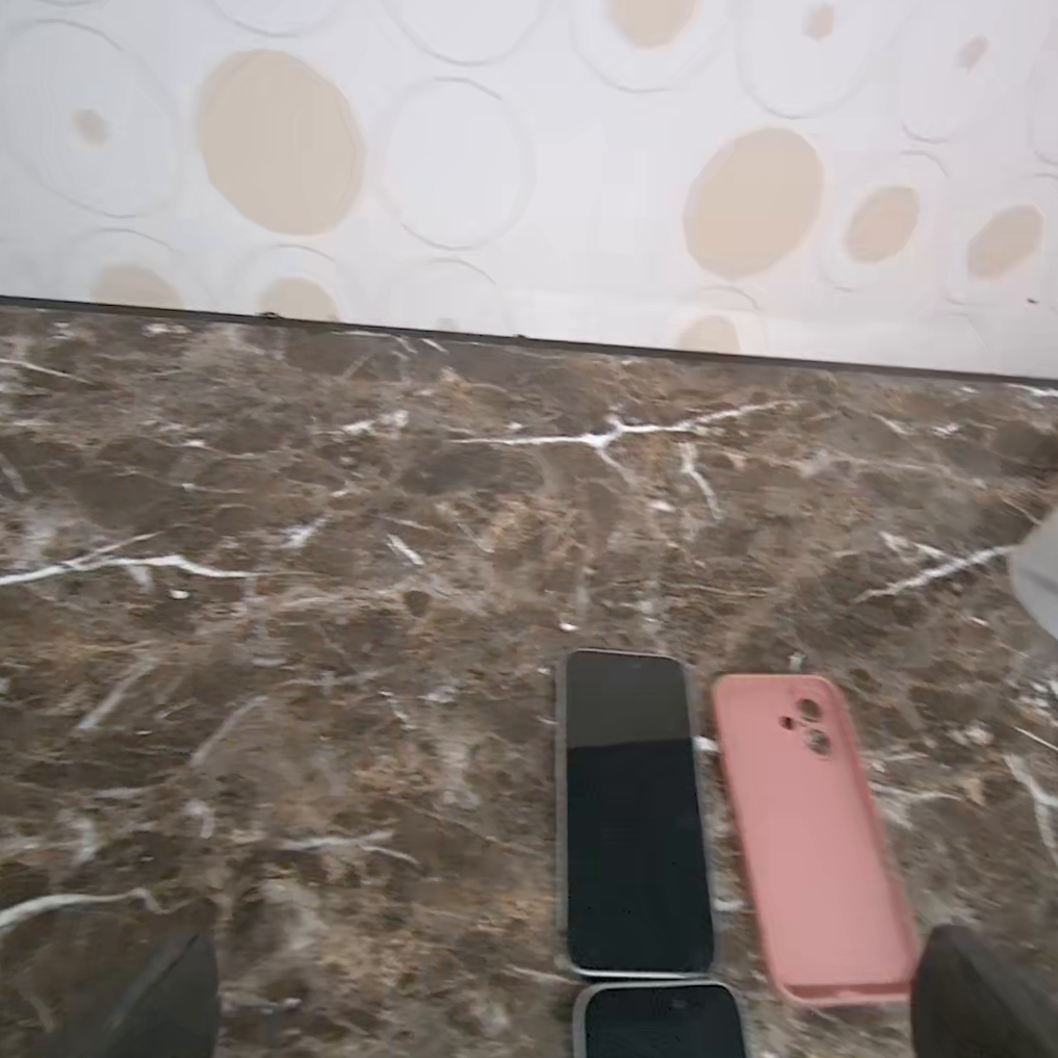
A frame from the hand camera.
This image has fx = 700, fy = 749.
### Measured side to side, is the phone at column 634, row 832 larger than 3.7 centimeters?
yes

### How long would a straight line from the pink case at column 834, row 920 to the phone at column 634, row 832 be? Tell me briefly.
Somewhere around 10.1 centimeters.

